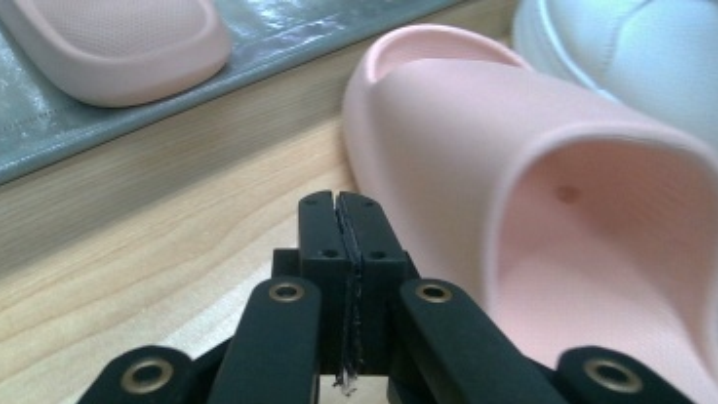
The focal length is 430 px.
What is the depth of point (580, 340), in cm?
13.7
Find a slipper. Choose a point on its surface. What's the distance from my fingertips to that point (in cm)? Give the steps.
Where the fingertips would meet: at (327, 215), depth ≈ 10.8 cm
Slipper: at (123, 53), depth ≈ 17.9 cm
Forward = object depth − fingertip depth = 17.9 − 10.8 = 7.1 cm
Right of the fingertips ≈ -8.3 cm
Down from the fingertips ≈ -7.2 cm
Distance = √(forward² + right² + down²) = √(7.1² + (-8.3)² + (-7.2)²) = 13.1 cm
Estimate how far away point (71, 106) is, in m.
0.20
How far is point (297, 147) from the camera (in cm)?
20.6
